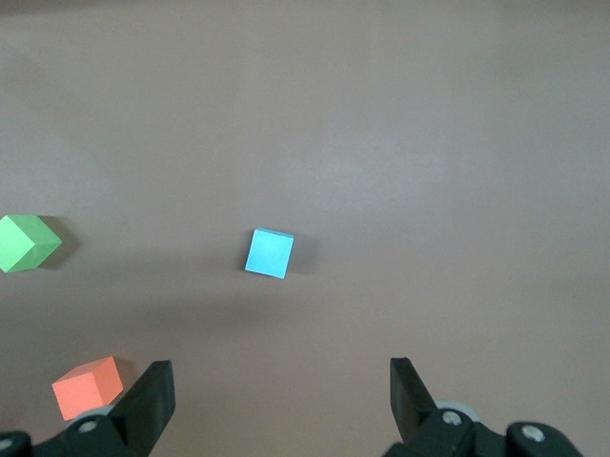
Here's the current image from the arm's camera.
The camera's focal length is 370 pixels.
How far apart are the spot at pixel (567,312) and the spot at pixel (376,320) in real space, point to point? A rough figure will do. -> ~13 in.
Has the spot at pixel (70,201) got more than 30 in of space between it and the camera? -> No.
The spot at pixel (79,425) and the spot at pixel (376,320): which is further from the camera? -> The spot at pixel (376,320).
Give me the range from the camera to the spot at pixel (116,339). A rough figure will do. -> ~24 in.
